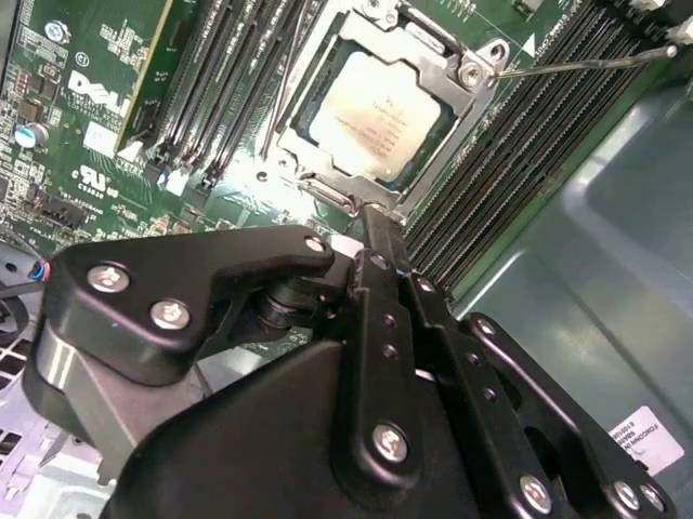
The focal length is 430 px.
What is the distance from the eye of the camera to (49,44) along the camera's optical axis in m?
0.165

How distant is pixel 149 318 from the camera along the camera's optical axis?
0.216 feet

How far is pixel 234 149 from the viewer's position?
0.610 ft

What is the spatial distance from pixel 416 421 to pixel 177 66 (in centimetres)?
16.0

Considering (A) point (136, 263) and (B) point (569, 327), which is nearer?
(A) point (136, 263)

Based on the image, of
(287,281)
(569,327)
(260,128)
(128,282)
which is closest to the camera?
(128,282)

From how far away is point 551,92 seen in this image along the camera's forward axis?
176mm

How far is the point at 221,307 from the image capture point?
9.7cm

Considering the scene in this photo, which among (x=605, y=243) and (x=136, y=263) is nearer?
(x=136, y=263)

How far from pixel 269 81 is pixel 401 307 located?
118 millimetres

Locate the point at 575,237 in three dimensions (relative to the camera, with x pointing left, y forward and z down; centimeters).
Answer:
(-9.7, 17.9, -0.8)

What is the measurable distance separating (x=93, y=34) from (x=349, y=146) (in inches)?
4.25

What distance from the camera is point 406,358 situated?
8.4 cm

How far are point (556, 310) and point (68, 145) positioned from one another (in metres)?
0.216

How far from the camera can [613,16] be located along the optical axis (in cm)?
16.0

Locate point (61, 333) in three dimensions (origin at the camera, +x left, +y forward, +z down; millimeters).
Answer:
(44, 66, 12)

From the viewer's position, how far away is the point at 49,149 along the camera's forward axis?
0.186 m

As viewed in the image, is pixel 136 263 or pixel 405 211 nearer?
pixel 136 263

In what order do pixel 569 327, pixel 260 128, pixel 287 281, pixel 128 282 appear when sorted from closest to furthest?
pixel 128 282, pixel 287 281, pixel 569 327, pixel 260 128

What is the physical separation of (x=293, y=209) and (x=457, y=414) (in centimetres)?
13.8

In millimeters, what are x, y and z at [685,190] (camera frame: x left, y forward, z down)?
(-118, 147, -23)

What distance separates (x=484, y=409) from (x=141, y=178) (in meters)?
0.176

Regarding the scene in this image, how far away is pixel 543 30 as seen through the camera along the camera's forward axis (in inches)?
6.55
